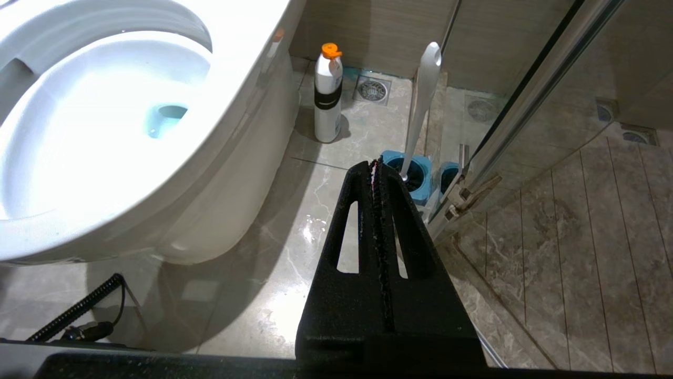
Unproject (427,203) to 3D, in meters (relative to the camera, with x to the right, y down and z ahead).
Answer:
(0.166, 0.023, 0.632)

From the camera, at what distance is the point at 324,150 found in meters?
0.876

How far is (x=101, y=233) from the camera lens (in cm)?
33.8

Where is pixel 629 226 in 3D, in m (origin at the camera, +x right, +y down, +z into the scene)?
(0.693, 0.082, 0.802)

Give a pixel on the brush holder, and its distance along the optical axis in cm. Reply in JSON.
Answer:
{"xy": [415, 176], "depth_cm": 65.0}

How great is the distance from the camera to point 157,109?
0.625m

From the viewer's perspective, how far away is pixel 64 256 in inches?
13.52

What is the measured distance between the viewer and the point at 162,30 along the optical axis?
0.554m

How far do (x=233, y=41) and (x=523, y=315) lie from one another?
729 mm

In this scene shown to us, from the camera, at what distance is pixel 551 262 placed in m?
0.748

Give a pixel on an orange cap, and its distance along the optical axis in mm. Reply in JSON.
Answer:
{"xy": [329, 50], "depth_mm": 655}

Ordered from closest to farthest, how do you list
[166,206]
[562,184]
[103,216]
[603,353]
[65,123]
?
[103,216] < [166,206] < [65,123] < [603,353] < [562,184]

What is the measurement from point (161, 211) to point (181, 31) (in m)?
0.322

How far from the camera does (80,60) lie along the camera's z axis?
1.756 feet

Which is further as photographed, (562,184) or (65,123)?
(562,184)

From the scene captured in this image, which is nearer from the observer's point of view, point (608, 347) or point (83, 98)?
point (83, 98)

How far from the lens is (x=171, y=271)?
0.722 metres

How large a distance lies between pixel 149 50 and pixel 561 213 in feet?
3.067

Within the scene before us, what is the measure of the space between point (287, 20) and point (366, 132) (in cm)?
43.6
